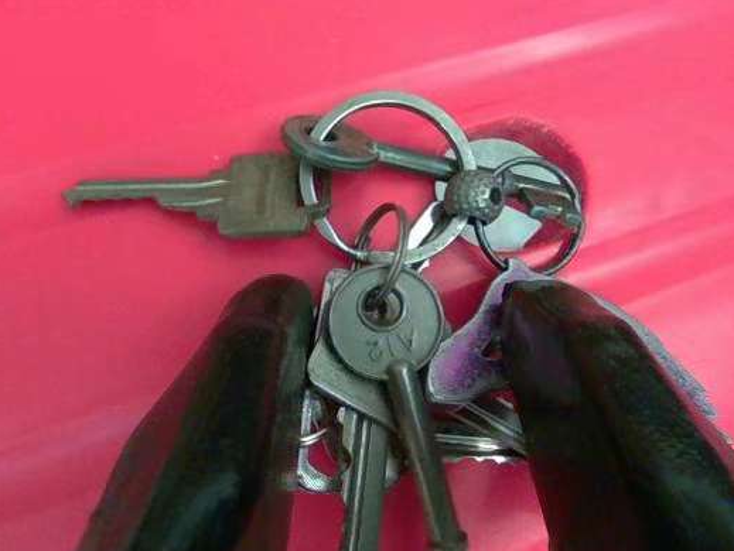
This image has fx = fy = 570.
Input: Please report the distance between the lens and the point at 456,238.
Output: Roughly 4 in.
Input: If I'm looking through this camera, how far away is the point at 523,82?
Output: Roughly 5 in.
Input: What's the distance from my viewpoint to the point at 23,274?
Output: Roughly 4 in.
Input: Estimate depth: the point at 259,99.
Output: Roughly 5 in.
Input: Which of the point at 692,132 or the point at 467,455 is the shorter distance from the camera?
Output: The point at 467,455.
